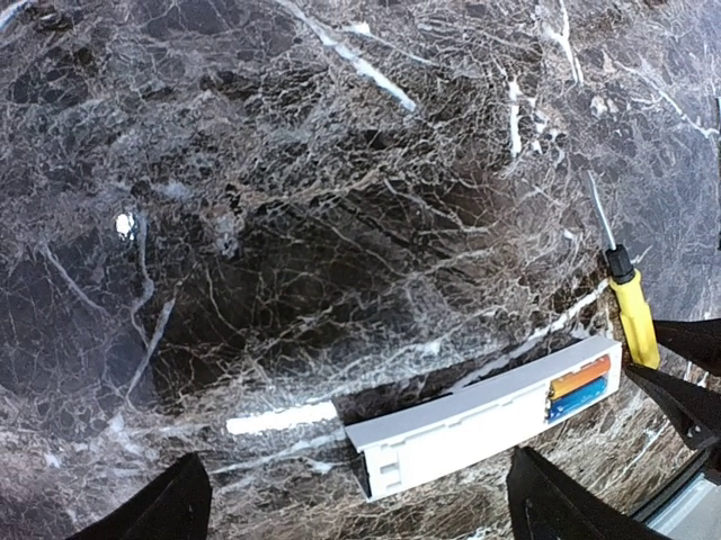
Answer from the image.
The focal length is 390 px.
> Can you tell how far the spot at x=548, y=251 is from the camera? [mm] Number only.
175
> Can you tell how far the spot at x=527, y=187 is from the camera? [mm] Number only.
168
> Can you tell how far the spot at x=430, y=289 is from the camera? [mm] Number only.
159
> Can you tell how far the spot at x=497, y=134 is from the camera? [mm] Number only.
161
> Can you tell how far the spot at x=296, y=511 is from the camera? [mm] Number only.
154
